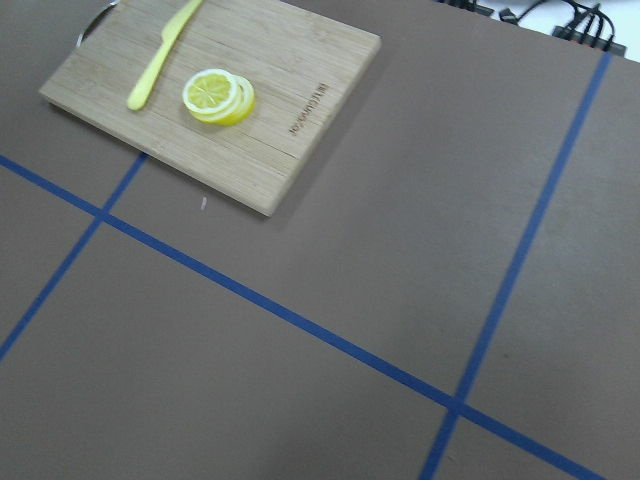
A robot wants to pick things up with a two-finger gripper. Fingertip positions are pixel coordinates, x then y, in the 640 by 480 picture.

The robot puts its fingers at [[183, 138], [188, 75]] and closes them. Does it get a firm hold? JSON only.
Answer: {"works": false, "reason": "slips"}

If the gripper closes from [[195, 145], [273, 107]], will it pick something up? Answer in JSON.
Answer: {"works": false, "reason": "slips"}

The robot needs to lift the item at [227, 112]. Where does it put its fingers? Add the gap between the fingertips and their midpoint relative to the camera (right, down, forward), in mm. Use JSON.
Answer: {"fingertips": [[184, 120], [260, 83]], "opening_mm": 90, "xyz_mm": [-106, -146, 496]}

